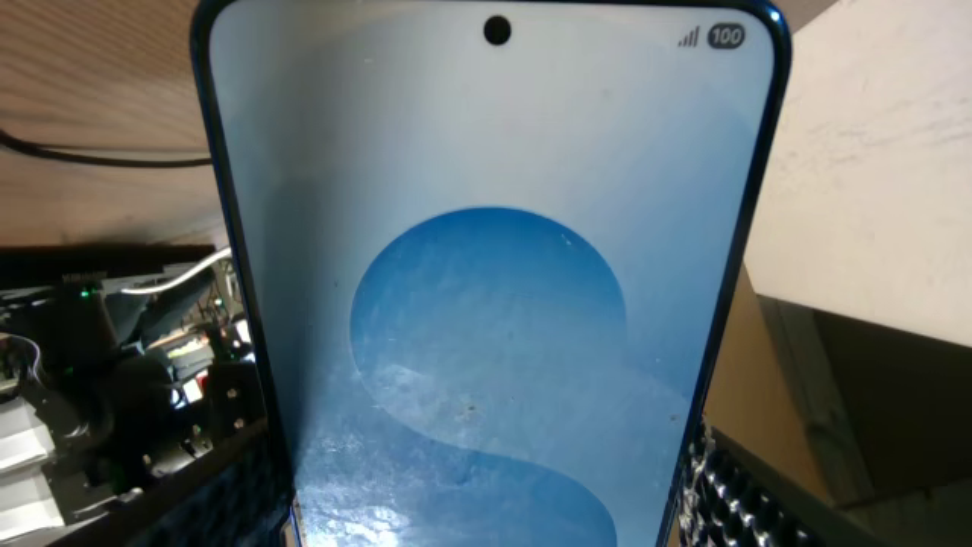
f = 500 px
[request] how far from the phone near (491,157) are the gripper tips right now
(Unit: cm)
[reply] Close to 5.6 centimetres.
